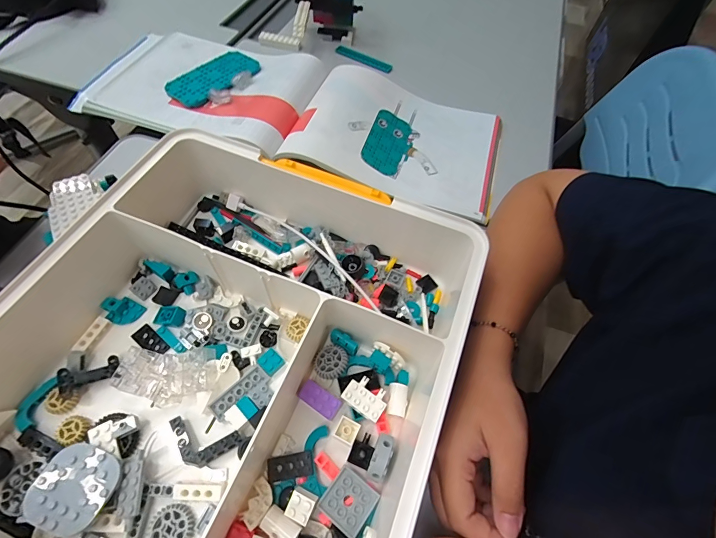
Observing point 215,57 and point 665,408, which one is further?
point 215,57

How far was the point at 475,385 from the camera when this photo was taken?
0.256 meters

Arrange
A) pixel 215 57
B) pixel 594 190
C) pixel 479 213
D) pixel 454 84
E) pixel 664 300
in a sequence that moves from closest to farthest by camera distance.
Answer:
1. pixel 664 300
2. pixel 594 190
3. pixel 479 213
4. pixel 215 57
5. pixel 454 84

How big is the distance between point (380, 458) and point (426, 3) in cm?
70.7

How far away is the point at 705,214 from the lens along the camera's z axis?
237 mm

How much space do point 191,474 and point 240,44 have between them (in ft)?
2.010

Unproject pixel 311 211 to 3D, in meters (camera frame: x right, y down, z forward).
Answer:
(-0.044, -0.056, 0.353)

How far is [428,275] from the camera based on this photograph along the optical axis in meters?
0.354

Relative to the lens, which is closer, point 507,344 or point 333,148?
point 507,344

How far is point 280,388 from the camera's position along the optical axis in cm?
28.8

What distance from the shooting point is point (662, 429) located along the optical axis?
0.648ft

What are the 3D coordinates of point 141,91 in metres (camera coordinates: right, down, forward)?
(-0.285, -0.234, 0.483)

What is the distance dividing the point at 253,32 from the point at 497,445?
2.138 ft

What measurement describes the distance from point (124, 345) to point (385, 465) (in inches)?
9.02

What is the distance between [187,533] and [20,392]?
0.167 meters

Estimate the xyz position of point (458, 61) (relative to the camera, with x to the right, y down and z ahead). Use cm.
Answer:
(19.1, -39.4, 69.8)

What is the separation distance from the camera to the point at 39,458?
25.5 cm

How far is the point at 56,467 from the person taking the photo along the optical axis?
0.241 metres

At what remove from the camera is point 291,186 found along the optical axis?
33.7 cm

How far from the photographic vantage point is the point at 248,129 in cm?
43.4

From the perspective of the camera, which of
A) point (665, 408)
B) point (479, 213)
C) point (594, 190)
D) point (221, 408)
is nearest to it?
point (665, 408)

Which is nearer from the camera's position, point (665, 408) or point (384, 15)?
point (665, 408)

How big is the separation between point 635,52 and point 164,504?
9.637ft
